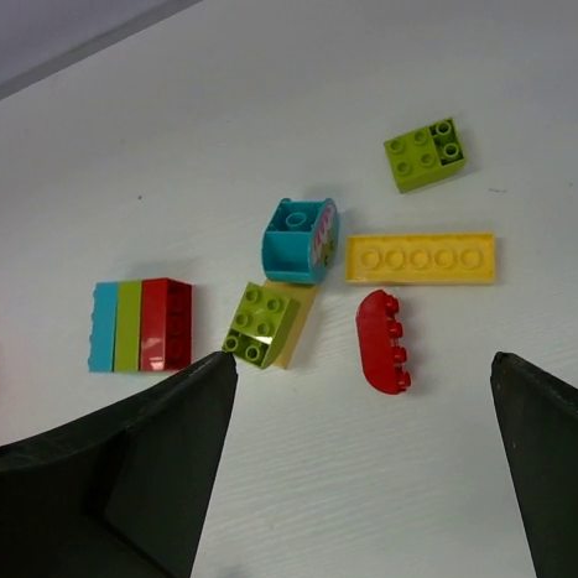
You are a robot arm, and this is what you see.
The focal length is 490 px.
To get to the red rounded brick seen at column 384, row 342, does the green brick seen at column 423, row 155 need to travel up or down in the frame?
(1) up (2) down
2
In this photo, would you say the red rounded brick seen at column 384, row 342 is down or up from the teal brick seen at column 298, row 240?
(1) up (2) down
2
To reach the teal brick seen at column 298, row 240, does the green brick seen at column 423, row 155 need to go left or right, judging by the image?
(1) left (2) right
1
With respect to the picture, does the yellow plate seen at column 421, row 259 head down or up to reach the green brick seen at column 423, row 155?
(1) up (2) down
1
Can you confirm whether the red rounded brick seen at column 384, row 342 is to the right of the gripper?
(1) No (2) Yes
2
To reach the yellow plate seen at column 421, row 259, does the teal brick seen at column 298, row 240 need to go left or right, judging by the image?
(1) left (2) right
2
